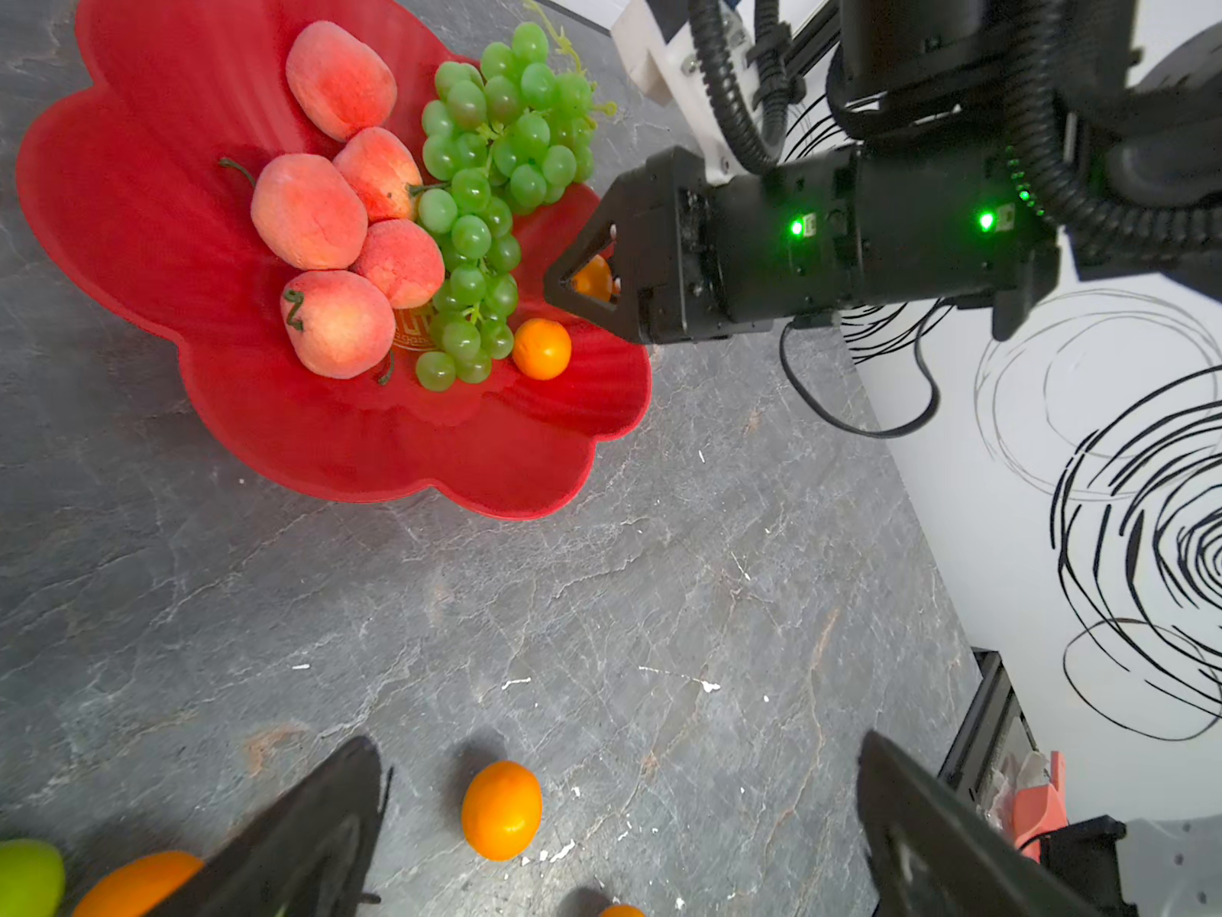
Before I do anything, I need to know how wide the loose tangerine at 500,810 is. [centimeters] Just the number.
3.2
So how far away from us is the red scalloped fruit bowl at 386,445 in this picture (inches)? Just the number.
8.8
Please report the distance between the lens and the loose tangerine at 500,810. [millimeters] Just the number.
202
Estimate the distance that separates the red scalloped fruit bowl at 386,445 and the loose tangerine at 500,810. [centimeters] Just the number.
14.7
